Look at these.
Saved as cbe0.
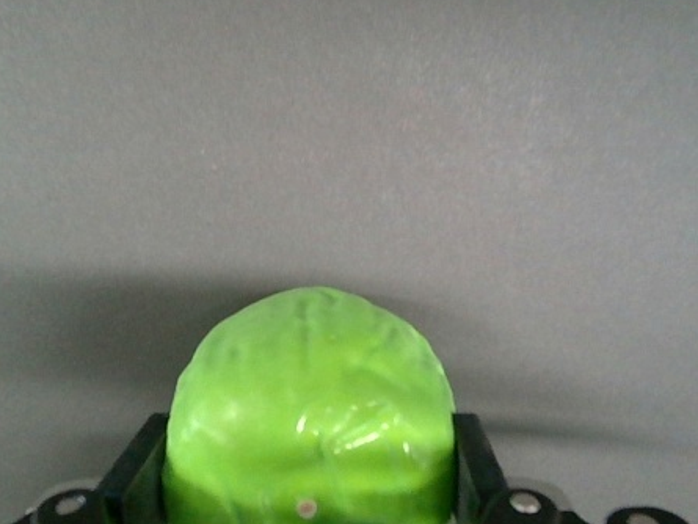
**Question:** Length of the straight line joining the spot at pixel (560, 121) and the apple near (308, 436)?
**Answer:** approx. 125 mm

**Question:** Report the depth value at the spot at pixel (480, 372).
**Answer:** approx. 194 mm

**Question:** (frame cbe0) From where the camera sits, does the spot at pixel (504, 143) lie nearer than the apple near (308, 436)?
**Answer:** no

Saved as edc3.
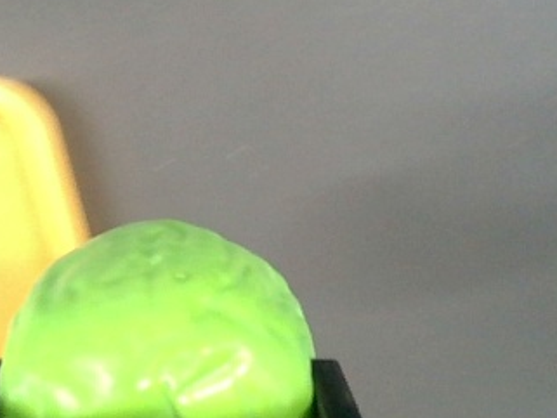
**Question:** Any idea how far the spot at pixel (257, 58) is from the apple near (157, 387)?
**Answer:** approx. 278 mm

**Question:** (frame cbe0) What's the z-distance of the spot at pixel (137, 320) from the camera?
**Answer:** approx. 191 mm

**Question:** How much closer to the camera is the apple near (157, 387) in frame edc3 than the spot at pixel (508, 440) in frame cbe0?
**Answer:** 73 mm

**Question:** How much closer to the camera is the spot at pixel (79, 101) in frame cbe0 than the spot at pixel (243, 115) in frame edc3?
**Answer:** 197 mm

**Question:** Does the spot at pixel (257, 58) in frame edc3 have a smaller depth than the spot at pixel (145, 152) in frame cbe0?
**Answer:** no

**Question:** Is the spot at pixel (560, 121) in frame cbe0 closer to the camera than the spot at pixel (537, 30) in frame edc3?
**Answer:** yes

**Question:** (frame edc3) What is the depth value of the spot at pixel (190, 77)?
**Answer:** approx. 372 mm

